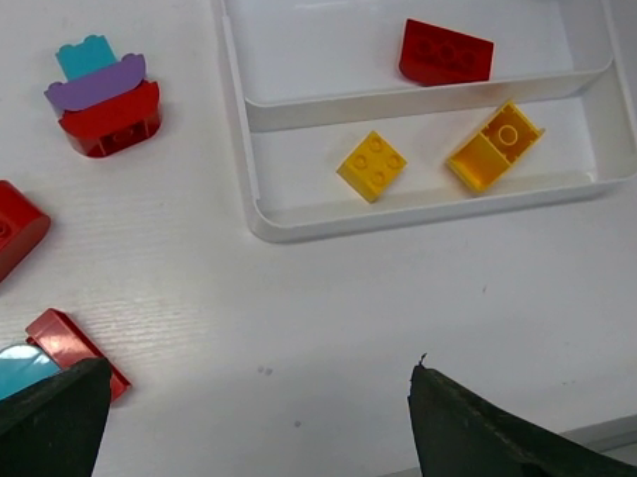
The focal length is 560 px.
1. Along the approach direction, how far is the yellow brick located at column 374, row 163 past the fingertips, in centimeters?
22.4
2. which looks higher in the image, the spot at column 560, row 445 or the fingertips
the fingertips
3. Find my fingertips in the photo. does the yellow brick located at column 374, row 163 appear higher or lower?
higher
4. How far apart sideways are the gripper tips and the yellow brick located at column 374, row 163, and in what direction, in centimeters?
6.6 right
